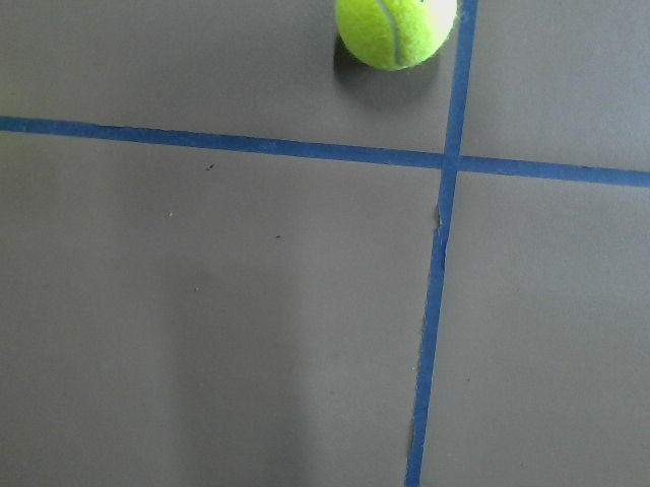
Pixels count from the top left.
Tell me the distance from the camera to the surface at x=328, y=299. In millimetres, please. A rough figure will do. ~323 mm.
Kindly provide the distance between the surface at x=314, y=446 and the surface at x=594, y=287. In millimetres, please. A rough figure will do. ~222 mm.
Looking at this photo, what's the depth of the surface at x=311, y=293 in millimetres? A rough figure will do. ~323 mm.
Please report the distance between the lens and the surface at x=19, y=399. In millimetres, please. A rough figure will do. ~340 mm.
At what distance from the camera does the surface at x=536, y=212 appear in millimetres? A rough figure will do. ~312 mm.
